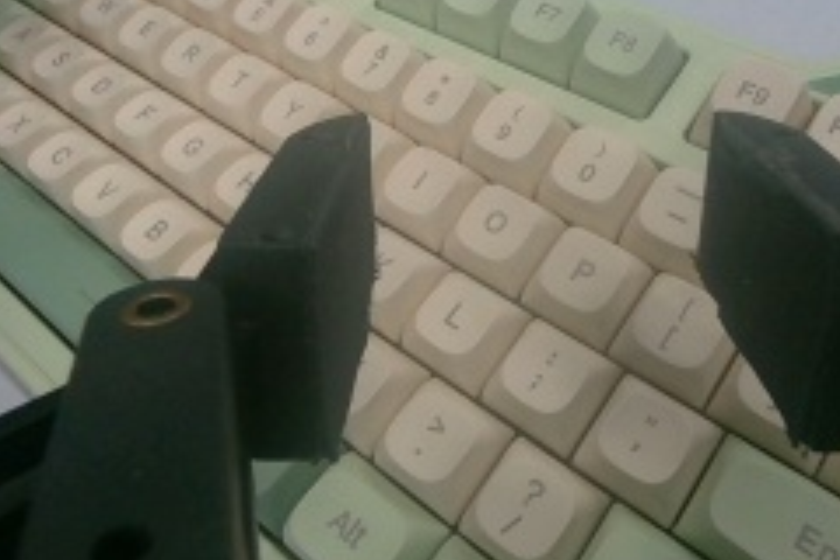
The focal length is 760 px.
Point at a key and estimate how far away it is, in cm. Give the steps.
Location: (649, 446)
Opposite edges: (599, 420), (694, 479)
Span in pixels = √((694 − 599)² + (479 − 420)²) = 112 px
Physical span ≈ 1.6 cm
Depth = focal length × physical span ÷ span in pixels = 760 × 1.6 ÷ 112 = 10.9 cm
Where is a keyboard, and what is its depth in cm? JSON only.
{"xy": [211, 8], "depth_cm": 19.2}
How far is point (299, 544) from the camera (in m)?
0.120
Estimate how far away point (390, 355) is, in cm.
13.5
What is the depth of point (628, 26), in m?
0.157
